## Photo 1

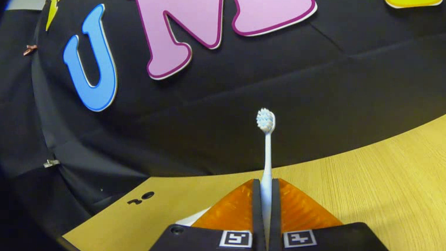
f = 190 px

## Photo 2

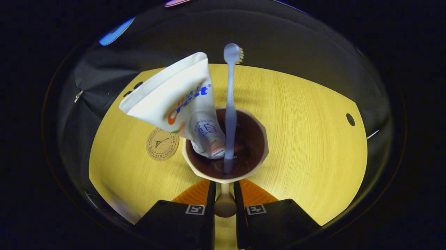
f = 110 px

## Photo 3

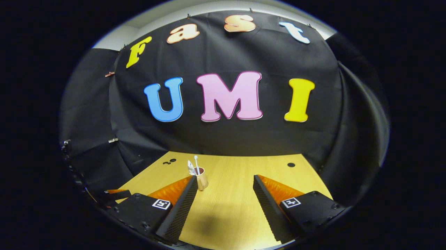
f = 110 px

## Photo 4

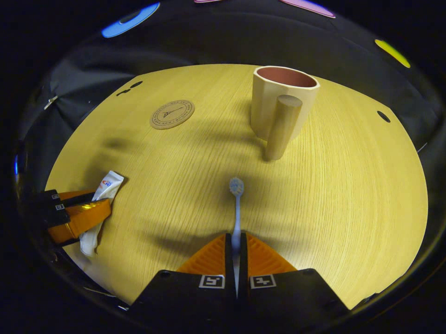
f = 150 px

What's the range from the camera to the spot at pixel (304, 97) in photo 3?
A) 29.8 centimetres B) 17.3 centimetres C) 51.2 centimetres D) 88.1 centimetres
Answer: C
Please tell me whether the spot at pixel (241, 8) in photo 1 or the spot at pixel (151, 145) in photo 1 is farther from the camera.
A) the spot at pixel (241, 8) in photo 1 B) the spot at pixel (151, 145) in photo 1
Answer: B
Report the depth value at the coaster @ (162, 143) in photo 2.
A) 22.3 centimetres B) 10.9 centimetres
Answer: A
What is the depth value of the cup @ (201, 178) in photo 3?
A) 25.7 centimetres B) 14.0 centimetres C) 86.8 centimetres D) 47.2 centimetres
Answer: D
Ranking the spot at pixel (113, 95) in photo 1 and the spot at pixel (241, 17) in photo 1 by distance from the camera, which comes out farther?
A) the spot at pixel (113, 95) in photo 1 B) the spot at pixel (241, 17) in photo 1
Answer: A
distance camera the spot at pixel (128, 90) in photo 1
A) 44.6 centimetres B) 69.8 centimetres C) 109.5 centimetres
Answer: A
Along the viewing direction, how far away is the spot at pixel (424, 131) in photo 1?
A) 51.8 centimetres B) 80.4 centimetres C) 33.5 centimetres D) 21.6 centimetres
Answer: D
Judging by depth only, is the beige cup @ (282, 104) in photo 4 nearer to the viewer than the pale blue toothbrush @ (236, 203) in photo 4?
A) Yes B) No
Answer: A
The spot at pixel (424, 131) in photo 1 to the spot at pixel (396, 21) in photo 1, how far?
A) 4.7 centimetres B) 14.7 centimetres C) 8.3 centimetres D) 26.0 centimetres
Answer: D
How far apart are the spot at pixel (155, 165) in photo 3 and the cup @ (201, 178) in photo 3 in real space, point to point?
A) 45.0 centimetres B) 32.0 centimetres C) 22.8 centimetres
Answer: A
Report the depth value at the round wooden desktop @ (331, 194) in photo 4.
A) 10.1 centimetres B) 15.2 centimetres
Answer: B
